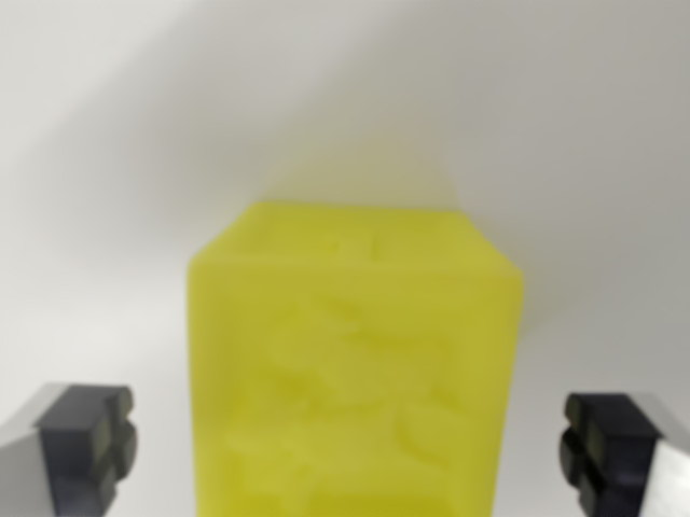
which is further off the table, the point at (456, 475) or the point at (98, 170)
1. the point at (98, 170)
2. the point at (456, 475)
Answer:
2
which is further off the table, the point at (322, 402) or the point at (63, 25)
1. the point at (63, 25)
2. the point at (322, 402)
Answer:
2
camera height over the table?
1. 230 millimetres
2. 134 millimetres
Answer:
2
